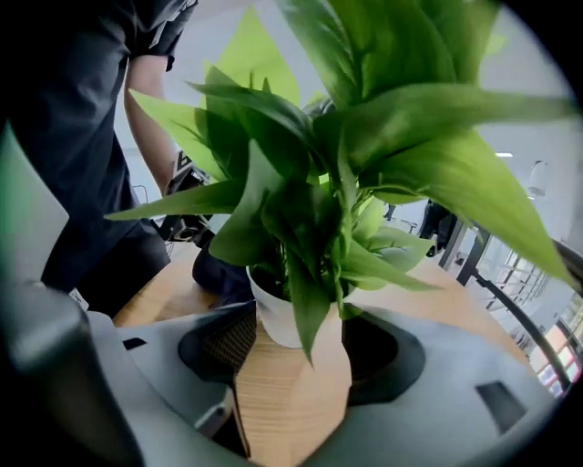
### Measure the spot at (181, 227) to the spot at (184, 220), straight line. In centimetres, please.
1 centimetre

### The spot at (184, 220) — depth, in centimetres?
16 centimetres

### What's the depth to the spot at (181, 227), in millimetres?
160 millimetres

